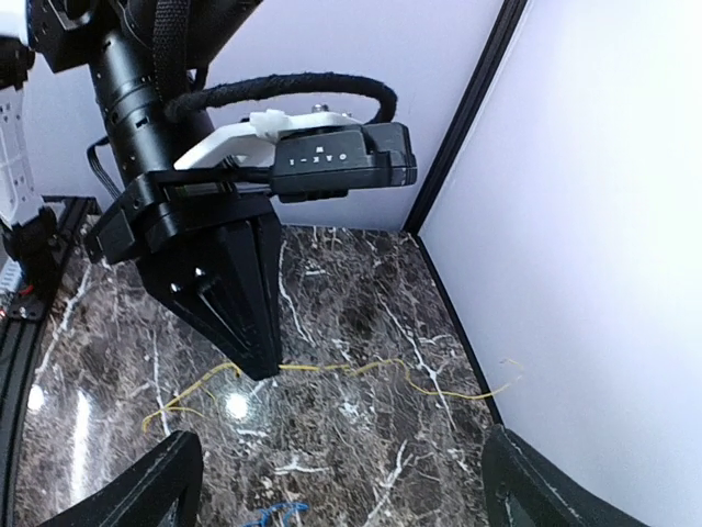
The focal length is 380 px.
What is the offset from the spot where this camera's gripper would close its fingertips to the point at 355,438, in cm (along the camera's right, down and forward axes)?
(2.1, 18.7, 38.6)

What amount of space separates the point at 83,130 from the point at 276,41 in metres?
0.392

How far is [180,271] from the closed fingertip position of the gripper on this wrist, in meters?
0.114

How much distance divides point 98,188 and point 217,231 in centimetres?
68.7

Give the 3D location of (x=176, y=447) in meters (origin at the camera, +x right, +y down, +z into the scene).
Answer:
(-0.043, 0.048, 0.084)

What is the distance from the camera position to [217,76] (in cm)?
55.9

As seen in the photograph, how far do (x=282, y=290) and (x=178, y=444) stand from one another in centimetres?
55.0

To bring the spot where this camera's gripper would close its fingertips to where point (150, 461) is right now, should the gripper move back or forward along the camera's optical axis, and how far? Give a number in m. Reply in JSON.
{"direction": "back", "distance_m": 0.020}

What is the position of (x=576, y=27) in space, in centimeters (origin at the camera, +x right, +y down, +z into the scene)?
(36.6, -36.6, 42.4)

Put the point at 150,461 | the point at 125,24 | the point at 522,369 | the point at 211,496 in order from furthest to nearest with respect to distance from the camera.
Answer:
the point at 522,369
the point at 211,496
the point at 125,24
the point at 150,461

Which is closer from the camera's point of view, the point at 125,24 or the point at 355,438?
the point at 125,24

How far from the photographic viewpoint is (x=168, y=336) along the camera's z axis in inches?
20.01

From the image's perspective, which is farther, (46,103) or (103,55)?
(46,103)

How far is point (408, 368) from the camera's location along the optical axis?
58.7 centimetres

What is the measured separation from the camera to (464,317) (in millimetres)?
710

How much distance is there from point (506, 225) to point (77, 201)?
2.733 ft

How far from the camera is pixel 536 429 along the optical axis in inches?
19.70

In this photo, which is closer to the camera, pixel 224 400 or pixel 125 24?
pixel 125 24

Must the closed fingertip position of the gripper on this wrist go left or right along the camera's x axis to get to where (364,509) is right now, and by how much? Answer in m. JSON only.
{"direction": "right", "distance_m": 0.030}

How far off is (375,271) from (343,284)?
3.20 inches

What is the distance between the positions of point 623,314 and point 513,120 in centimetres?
37.9

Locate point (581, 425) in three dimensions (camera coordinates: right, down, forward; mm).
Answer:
(340, 227, 422)

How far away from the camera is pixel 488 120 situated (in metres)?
0.650

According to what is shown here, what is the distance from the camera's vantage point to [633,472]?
1.072 ft

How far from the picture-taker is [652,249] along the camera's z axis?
1.143 ft

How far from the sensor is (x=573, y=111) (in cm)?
45.9

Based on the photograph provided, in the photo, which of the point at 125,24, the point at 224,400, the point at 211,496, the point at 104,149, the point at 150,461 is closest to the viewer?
the point at 150,461
